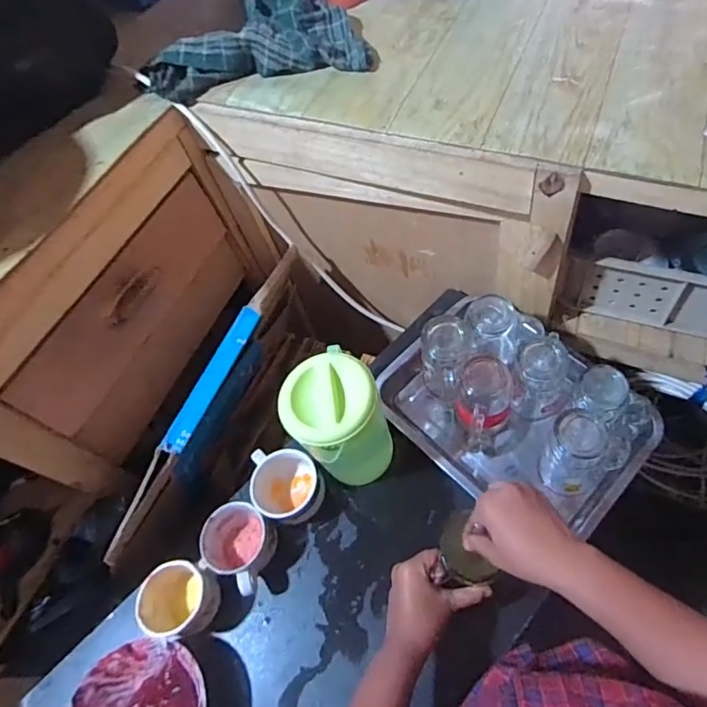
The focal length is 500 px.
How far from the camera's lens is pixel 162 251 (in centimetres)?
80.7

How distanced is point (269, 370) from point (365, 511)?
0.33m

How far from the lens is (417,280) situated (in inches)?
35.48

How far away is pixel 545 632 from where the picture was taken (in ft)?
1.93

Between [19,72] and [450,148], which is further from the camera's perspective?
[19,72]

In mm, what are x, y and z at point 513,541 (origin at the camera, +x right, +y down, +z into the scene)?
(149, 172, 461)

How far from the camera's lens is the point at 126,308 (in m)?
0.78

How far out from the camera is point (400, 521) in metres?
0.85

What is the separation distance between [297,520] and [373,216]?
0.47m

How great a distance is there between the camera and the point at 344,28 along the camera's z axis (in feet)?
2.46

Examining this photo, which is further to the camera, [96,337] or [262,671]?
[96,337]

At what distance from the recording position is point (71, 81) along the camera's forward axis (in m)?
0.75

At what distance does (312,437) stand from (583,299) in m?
0.52

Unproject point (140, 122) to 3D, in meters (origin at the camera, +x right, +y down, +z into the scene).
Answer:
(-0.292, -0.324, 0.730)

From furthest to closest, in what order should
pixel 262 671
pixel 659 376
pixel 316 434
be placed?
1. pixel 659 376
2. pixel 262 671
3. pixel 316 434

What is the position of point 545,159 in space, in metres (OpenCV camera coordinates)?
(0.229, -0.231, 0.562)

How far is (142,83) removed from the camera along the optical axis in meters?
0.76

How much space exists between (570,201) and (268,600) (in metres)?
0.63

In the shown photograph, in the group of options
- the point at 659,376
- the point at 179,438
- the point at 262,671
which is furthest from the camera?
the point at 659,376

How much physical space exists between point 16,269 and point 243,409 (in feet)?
1.40

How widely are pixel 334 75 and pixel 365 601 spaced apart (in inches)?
28.30

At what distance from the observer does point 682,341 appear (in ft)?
2.46
